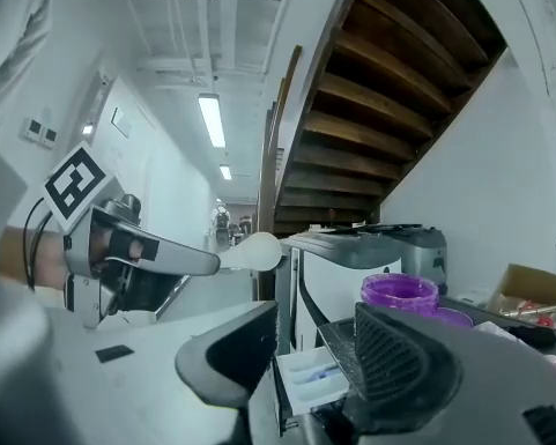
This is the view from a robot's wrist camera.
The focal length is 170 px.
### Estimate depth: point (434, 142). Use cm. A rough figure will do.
110cm

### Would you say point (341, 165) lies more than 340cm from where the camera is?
no

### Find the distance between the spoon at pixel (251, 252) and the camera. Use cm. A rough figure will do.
21cm

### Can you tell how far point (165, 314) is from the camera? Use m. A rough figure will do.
1.92m

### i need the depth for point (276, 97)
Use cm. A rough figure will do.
156cm

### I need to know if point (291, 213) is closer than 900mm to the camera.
no

